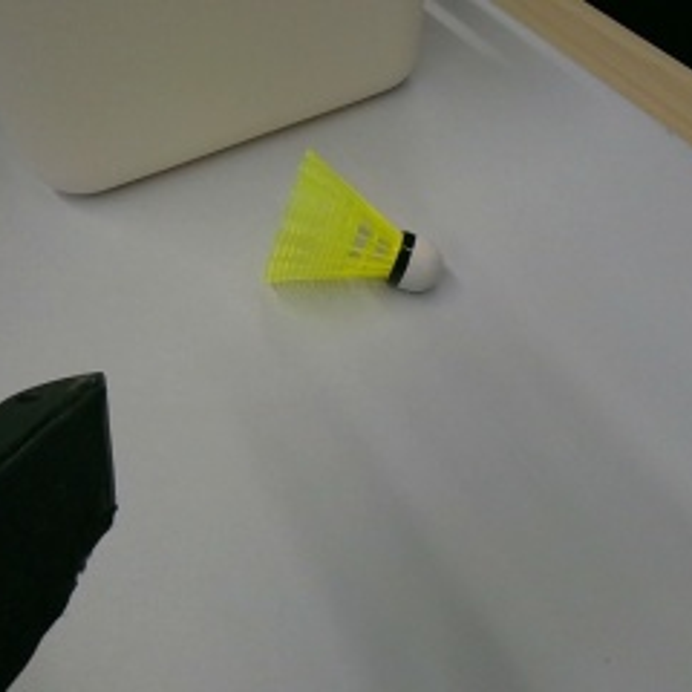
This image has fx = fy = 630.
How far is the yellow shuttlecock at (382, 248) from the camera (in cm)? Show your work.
True span ≈ 7.6 cm
Edge pixels: (287, 215), (439, 268)
Span in the image = √((439 - 287)² + (268 - 215)²) = 161 px
Depth = focal length · true span / span in the image = 630 · 7.6 / 161 = 29.7 cm
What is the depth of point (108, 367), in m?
0.285
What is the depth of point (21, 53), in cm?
26.7
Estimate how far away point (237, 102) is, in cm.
34.0
